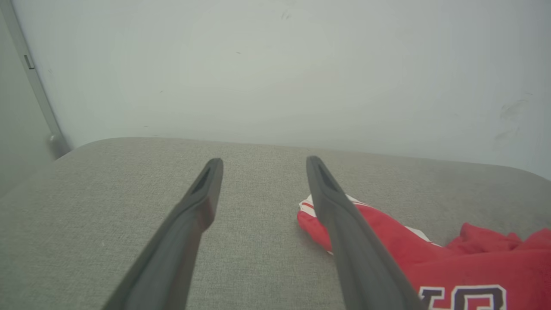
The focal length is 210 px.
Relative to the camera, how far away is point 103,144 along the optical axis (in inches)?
16.20

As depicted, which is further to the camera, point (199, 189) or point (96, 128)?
point (96, 128)

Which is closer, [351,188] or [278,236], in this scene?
[278,236]

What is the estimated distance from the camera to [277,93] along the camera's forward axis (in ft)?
1.888

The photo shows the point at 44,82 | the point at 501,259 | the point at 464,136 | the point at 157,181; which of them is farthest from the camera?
the point at 464,136

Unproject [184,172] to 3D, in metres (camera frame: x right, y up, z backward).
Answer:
(-0.141, -0.039, -0.332)

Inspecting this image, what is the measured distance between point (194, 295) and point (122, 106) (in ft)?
1.972

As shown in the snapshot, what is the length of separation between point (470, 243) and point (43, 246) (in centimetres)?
44.3

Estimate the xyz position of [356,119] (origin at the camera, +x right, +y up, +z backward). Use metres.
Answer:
(0.242, 0.084, -0.615)

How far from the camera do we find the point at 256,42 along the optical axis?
1.691 ft

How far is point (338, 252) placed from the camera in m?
0.068

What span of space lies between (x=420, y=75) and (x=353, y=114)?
201 mm

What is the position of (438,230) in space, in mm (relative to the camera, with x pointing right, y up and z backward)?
(220, -111, -271)

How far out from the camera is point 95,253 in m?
0.206

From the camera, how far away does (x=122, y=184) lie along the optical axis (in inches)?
11.71

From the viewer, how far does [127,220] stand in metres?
0.244

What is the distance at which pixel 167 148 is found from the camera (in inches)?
15.87

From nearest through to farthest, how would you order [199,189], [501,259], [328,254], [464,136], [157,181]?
[199,189], [501,259], [328,254], [157,181], [464,136]

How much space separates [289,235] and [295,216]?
0.104 feet

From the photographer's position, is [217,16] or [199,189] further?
[217,16]

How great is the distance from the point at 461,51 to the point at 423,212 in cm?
50.1

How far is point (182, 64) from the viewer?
21.17 inches

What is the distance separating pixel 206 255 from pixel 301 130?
47.0cm
